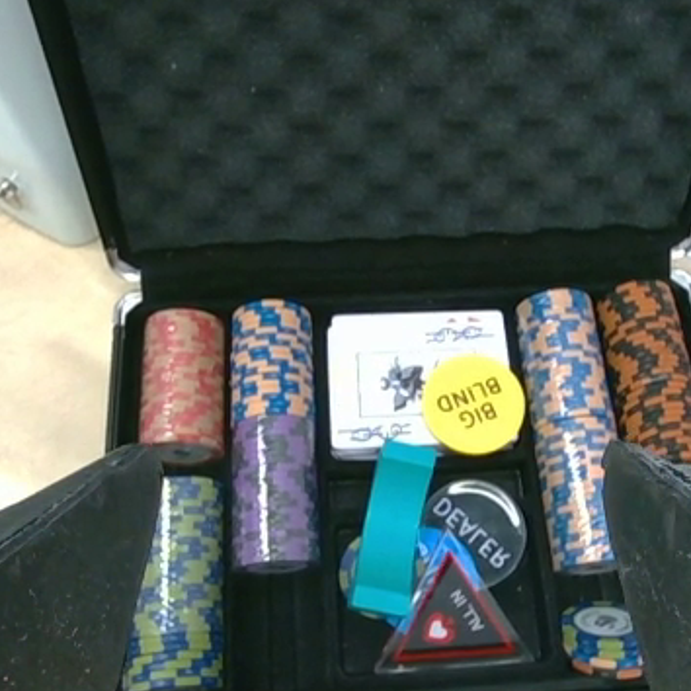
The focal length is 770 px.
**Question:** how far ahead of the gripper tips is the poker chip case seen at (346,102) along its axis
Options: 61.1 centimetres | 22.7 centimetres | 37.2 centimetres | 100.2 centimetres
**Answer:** 22.7 centimetres

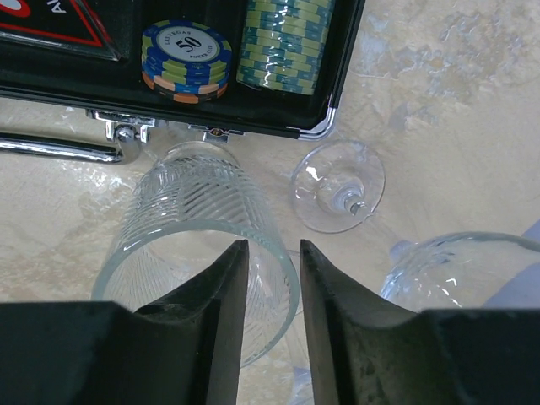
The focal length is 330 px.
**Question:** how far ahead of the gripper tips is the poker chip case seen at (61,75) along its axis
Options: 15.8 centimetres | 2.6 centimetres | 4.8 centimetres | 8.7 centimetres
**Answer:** 4.8 centimetres

